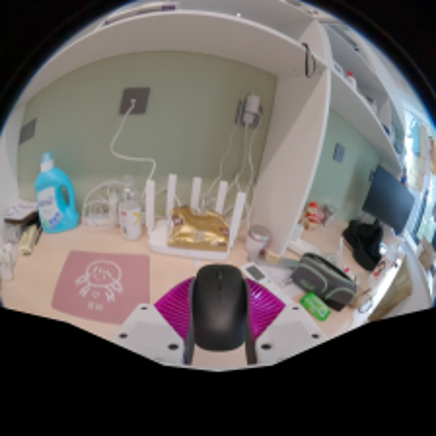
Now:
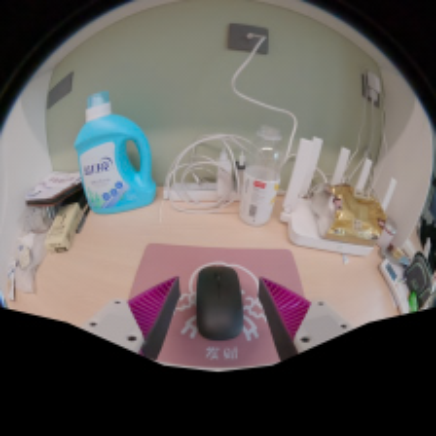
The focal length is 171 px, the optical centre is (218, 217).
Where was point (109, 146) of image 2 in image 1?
[52, 190]
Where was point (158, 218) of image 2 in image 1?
[78, 236]
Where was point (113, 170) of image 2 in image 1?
[54, 204]
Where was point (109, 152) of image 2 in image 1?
[52, 193]
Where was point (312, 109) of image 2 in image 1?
[178, 151]
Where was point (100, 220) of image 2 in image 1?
[48, 237]
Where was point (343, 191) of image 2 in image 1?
[182, 211]
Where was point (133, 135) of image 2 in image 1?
[65, 183]
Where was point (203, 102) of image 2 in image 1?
[103, 157]
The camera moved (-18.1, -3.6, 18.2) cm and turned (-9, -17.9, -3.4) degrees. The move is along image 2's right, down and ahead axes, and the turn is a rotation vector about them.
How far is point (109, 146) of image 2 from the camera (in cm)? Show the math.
In image 1: (52, 190)
Lens distortion: too large to triangulate
Estimated depth ~ 25.9 cm
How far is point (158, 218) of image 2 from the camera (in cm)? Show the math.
In image 1: (78, 236)
Lens distortion: too large to triangulate
Estimated depth ~ 34.2 cm
